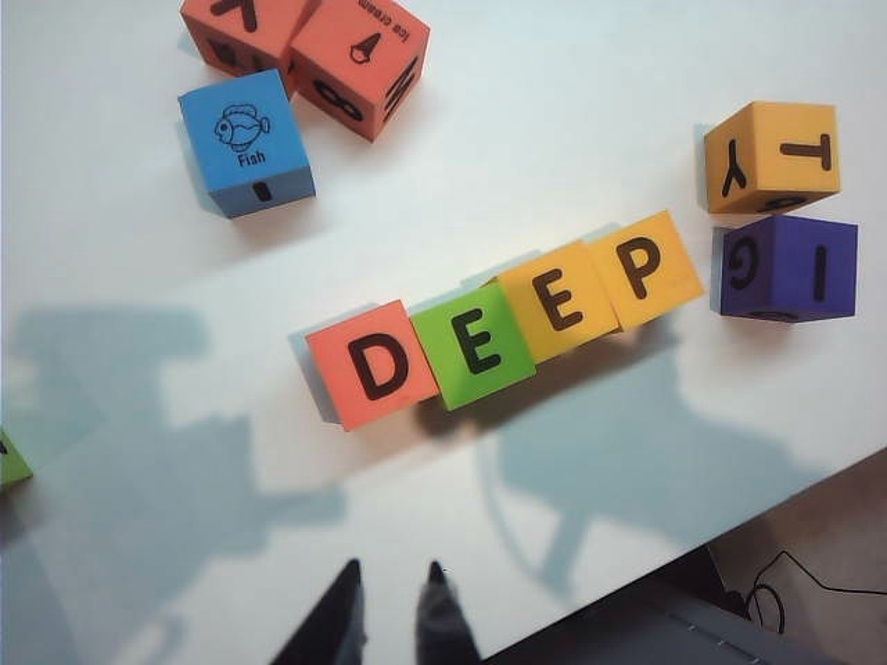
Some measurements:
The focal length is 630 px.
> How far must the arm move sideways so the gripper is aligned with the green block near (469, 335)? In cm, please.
1.4 cm to the right.
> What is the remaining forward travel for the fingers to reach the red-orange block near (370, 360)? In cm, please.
~19.6 cm.
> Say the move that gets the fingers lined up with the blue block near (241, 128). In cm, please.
9.6 cm to the left / 1.9 cm up.
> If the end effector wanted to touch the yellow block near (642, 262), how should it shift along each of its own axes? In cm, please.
10.5 cm to the right / 4.8 cm down / 24.4 cm forward.
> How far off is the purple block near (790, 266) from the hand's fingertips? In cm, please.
~32.2 cm.
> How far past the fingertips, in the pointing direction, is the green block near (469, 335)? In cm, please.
~20.9 cm.
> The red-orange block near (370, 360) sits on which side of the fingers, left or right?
Left.
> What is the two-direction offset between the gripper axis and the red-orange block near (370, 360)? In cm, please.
3.4 cm to the left / 8.0 cm down.
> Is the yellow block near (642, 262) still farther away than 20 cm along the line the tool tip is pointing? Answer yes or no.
Yes.
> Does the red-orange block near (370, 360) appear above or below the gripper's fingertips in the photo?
Above.
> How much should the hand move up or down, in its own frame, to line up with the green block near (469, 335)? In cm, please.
7.3 cm down.
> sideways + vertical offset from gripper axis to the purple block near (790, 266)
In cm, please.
18.8 cm to the right / 5.5 cm down.
